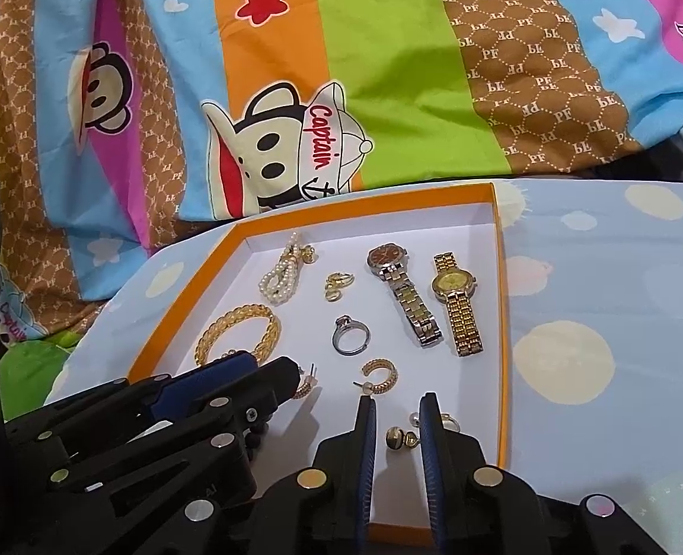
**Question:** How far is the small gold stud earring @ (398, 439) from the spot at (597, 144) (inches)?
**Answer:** 12.5 inches

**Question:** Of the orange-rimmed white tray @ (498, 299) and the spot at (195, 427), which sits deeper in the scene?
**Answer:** The orange-rimmed white tray @ (498, 299)

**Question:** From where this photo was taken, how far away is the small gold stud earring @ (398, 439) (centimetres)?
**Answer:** 13.8 centimetres

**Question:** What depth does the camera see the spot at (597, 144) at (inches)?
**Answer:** 10.5 inches

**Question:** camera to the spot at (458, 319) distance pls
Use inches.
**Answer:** 6.8 inches

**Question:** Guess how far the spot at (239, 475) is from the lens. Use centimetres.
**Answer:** 8.2 centimetres

